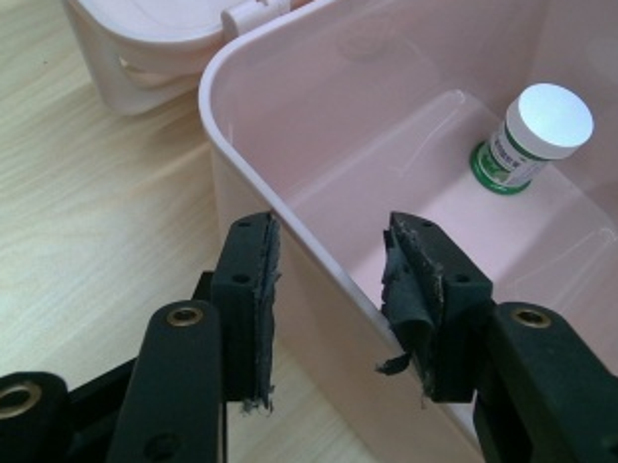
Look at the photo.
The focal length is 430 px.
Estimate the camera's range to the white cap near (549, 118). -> Approximately 8.6 inches
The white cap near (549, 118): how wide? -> Approximately 1.5 inches
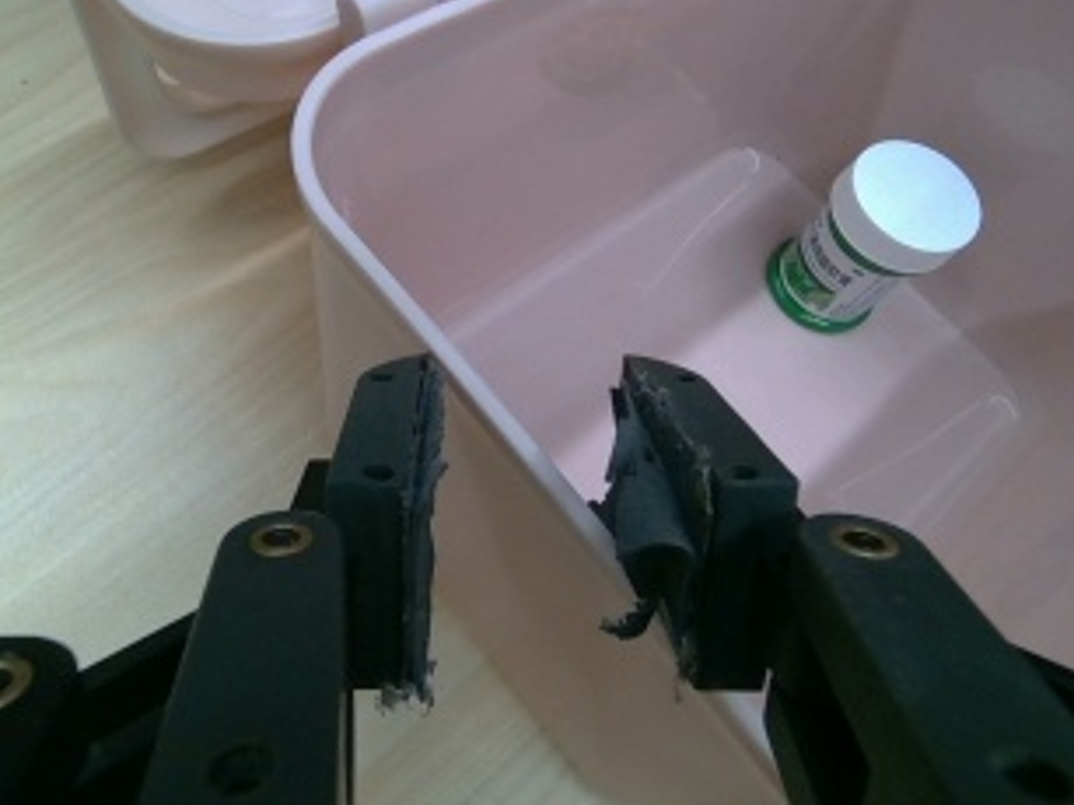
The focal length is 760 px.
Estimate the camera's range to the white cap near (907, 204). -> Approximately 8.6 inches
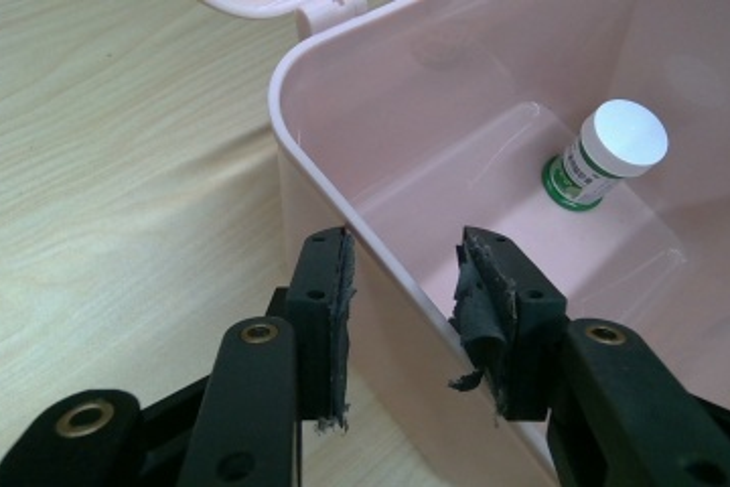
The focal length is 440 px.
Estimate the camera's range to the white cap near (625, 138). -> Approximately 8.6 inches
